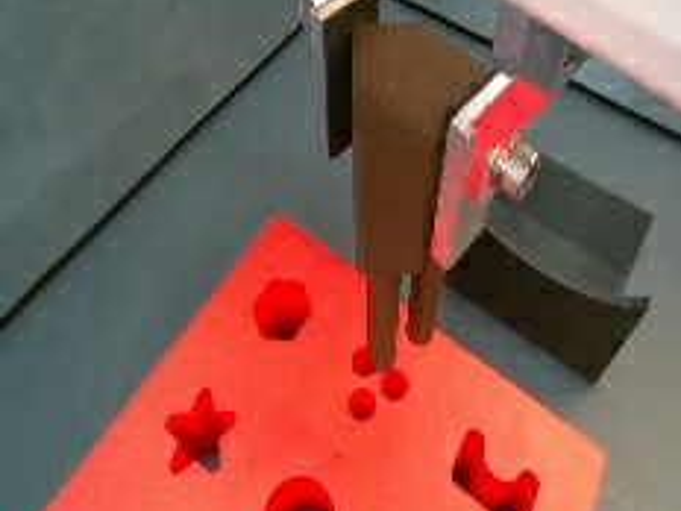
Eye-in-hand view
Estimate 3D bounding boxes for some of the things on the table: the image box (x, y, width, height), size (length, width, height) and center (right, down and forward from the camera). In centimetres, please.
black curved block: [446, 159, 206, 223], [11.2, 10.9, 6.3], [15.6, -0.7, 32.3] cm

